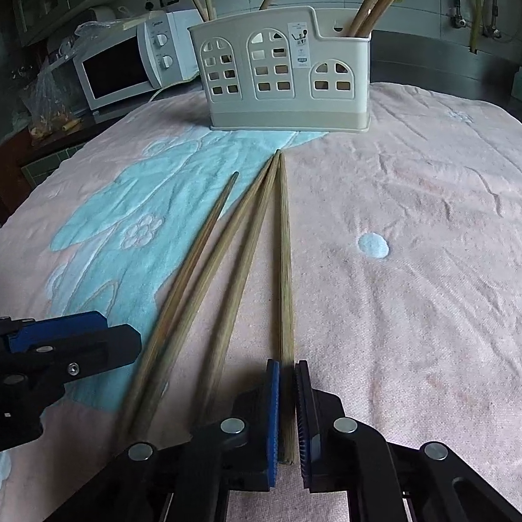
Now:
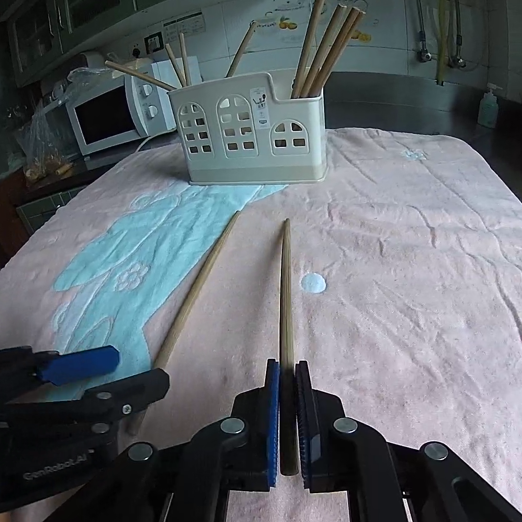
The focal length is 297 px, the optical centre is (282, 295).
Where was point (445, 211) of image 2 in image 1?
[505, 179]
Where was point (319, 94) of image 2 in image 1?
[367, 36]
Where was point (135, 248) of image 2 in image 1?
[147, 197]
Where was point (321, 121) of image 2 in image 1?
[368, 65]
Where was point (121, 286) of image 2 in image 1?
[128, 243]
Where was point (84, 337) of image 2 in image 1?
[82, 306]
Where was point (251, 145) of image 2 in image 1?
[287, 85]
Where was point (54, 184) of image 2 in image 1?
[60, 140]
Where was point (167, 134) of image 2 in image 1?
[183, 84]
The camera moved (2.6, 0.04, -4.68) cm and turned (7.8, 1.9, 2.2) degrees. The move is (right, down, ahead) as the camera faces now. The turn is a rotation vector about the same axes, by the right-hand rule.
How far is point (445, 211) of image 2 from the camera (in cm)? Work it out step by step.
In image 1: (505, 179)
Lens distortion: too large to triangulate
Depth: about 27.4 cm
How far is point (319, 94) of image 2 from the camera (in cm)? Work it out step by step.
In image 1: (367, 36)
Lens distortion: too large to triangulate
Depth: about 27.6 cm
